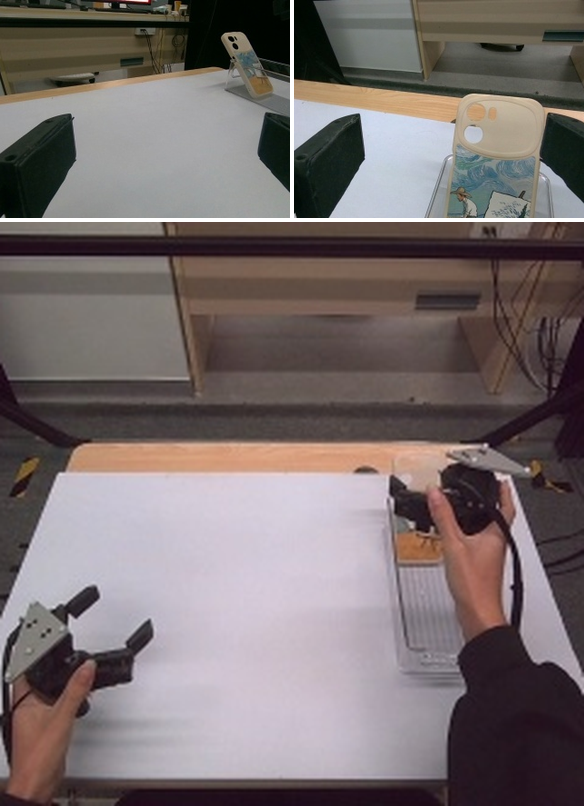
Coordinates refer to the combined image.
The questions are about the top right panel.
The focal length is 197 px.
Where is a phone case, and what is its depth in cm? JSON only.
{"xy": [494, 159], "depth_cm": 18.5}
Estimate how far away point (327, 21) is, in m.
1.509
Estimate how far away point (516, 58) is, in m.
1.777
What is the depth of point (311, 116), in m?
0.399
